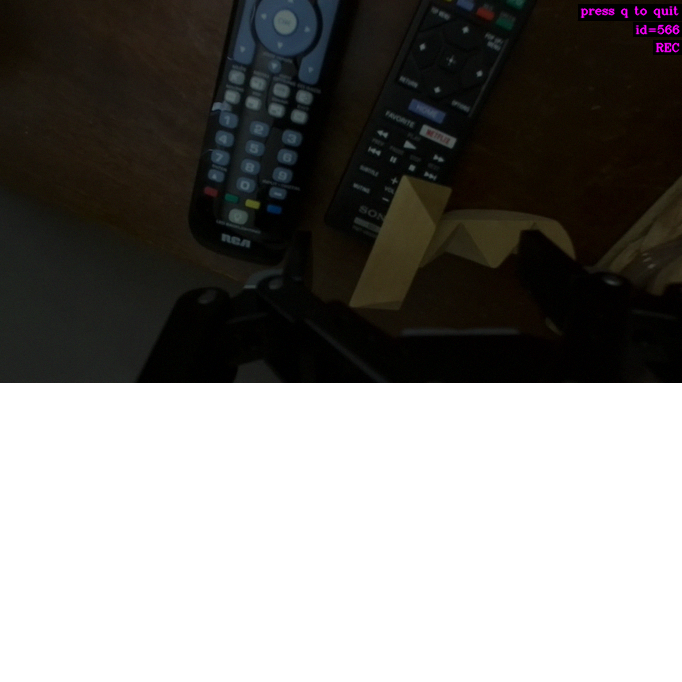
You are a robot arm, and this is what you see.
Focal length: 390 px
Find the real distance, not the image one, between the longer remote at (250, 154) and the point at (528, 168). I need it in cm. about 13.4 cm
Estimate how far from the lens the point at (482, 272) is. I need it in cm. about 20.8 cm
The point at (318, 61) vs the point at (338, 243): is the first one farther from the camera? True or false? false
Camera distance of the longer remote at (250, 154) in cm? about 16.9 cm
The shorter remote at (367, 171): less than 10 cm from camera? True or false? false
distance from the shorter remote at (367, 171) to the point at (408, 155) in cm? about 2.0 cm
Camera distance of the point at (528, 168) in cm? about 19.4 cm
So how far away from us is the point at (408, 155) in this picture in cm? about 17.8 cm
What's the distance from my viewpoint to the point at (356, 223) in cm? about 18.7 cm
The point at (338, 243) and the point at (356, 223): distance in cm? about 2.4 cm
